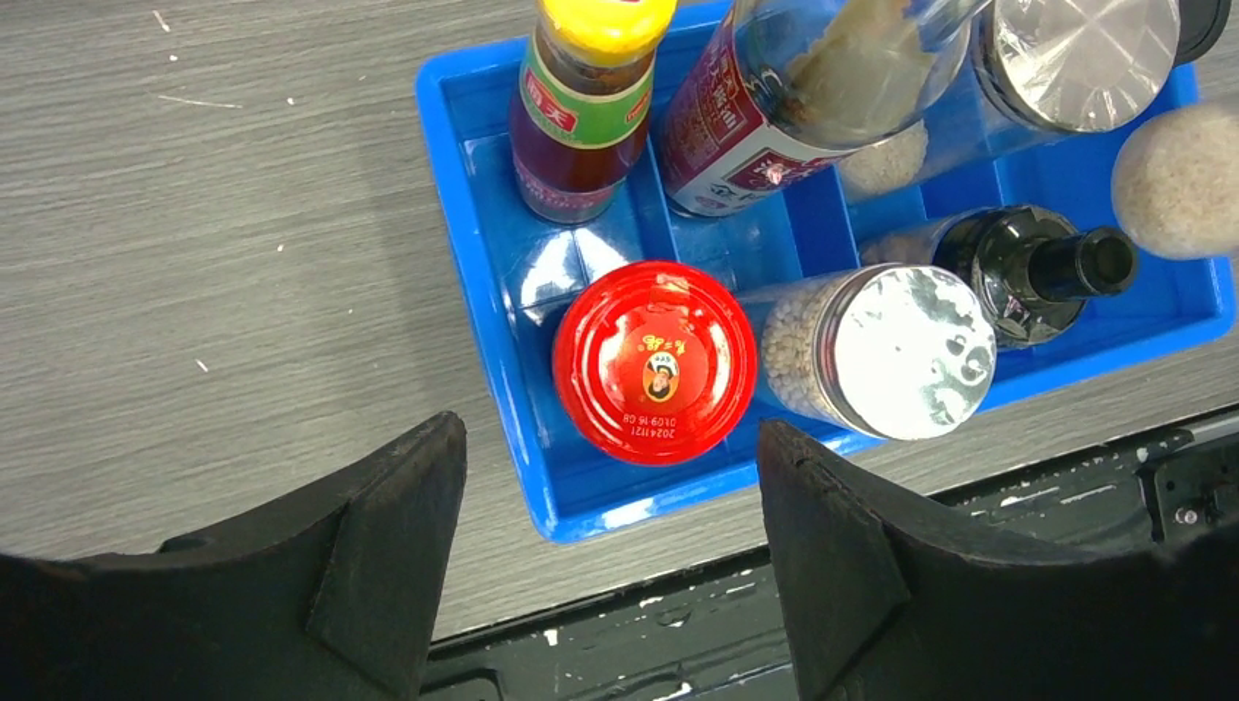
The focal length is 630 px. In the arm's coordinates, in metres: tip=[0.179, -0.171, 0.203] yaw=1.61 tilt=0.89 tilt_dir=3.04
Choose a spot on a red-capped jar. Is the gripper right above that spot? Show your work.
Red-capped jar: pixel (656, 349)
Going straight down, the gripper lands at: (582, 412)
Error right in the picture ≈ 0.023 m
Error up in the picture ≈ 0.020 m
Picture right, in the arm's axes = (cos(yaw), sin(yaw)) = (cos(1.61), sin(1.61)) = (-0.039, 0.999)
Picture up, in the arm's axes = (-sin(yaw), cos(yaw)) = (-0.999, -0.039)
Move = error right × picture right + error up × picture up = 0.023 × (-0.039, 0.999) + 0.020 × (-0.999, -0.039) = (-0.021, 0.022) m
Target = tip + move = (0.179, -0.171) + (-0.021, 0.022) = (0.158, -0.149) m
Length of the move = √((-0.021)² + 0.022²) = 0.030 m
Lined up (within 0.02 m)? 0.030 ≥ 0.02, so no
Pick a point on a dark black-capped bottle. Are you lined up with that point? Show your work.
Dark black-capped bottle: pixel (1035, 263)
Going straight down, the gripper lands at: (582, 412)
Error right in the picture ≈ 0.172 m
Error up in the picture ≈ 0.053 m
Picture right, in the arm's axes = (cos(yaw), sin(yaw)) = (cos(1.61), sin(1.61)) = (-0.039, 0.999)
Picture up, in the arm's axes = (-sin(yaw), cos(yaw)) = (-0.999, -0.039)
Move = error right × picture right + error up × picture up = 0.172 × (-0.039, 0.999) + 0.053 × (-0.999, -0.039) = (-0.060, 0.170) m
Target = tip + move = (0.179, -0.171) + (-0.060, 0.170) = (0.119, -0.001) m
Length of the move = √((-0.060)² + 0.170²) = 0.180 m
Lined up (within 0.02 m)? 0.180 ≥ 0.02, so no
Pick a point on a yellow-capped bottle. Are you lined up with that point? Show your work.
Yellow-capped bottle: pixel (579, 113)
Going straight down, the gripper lands at: (582, 412)
Error right in the picture ≈ -0.004 m
Error up in the picture ≈ 0.088 m
Picture right, in the arm's axes = (cos(yaw), sin(yaw)) = (cos(1.61), sin(1.61)) = (-0.039, 0.999)
Picture up, in the arm's axes = (-sin(yaw), cos(yaw)) = (-0.999, -0.039)
Move = error right × picture right + error up × picture up = -0.004 × (-0.039, 0.999) + 0.088 × (-0.999, -0.039) = (-0.088, -0.007) m
Target = tip + move = (0.179, -0.171) + (-0.088, -0.007) = (0.091, -0.178) m
Length of the move = √((-0.088)² + (-0.007)²) = 0.088 m
Lined up (within 0.02 m)? 0.088 ≥ 0.02, so no
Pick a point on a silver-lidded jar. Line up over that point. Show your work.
Silver-lidded jar: pixel (875, 335)
Going straight down, the gripper lands at: (582, 412)
Error right in the picture ≈ 0.089 m
Error up in the picture ≈ 0.025 m
Picture right, in the arm's axes = (cos(yaw), sin(yaw)) = (cos(1.61), sin(1.61)) = (-0.039, 0.999)
Picture up, in the arm's axes = (-sin(yaw), cos(yaw)) = (-0.999, -0.039)
Move = error right × picture right + error up × picture up = 0.089 × (-0.039, 0.999) + 0.025 × (-0.999, -0.039) = (-0.028, 0.088) m
Target = tip + move = (0.179, -0.171) + (-0.028, 0.088) = (0.151, -0.083) m
Length of the move = √((-0.028)² + 0.088²) = 0.092 m
Already lined up (within 0.02 m)? 0.092 ≥ 0.02, so no
